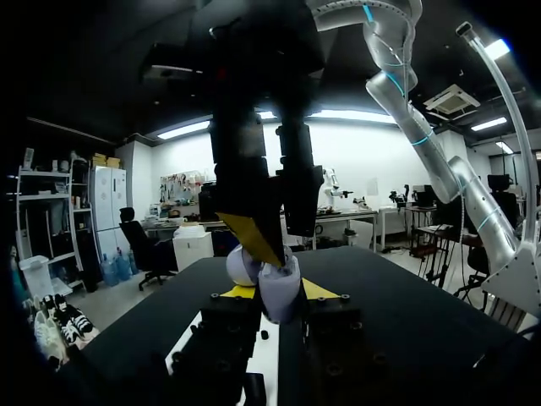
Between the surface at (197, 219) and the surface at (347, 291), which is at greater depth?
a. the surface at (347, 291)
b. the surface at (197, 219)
b. the surface at (197, 219)
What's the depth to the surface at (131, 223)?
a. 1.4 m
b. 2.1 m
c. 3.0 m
a. 1.4 m
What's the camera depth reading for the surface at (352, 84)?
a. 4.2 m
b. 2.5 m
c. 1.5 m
b. 2.5 m
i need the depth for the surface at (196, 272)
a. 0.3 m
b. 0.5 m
b. 0.5 m
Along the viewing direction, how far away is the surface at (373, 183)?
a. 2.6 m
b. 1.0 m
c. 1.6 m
a. 2.6 m
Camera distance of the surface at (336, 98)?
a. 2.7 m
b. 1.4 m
a. 2.7 m
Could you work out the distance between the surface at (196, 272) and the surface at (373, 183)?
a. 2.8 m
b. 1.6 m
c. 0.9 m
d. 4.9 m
a. 2.8 m
